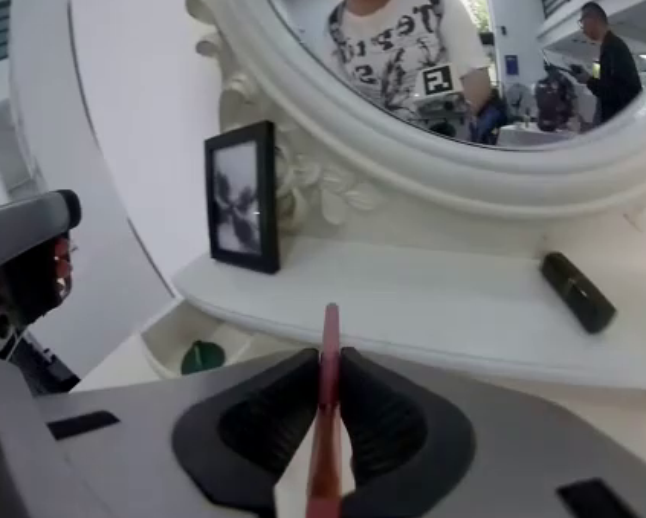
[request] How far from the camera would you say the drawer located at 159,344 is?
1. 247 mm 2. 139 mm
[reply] 1. 247 mm
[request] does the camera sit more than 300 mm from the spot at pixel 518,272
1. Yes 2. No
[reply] 2. No
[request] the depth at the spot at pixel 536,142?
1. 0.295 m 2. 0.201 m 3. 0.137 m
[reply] 3. 0.137 m
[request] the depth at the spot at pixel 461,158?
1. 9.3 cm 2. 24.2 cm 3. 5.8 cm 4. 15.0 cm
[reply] 4. 15.0 cm
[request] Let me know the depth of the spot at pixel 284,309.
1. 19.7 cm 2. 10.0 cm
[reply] 1. 19.7 cm
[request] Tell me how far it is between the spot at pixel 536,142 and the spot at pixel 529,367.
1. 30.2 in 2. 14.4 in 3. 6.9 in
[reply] 3. 6.9 in
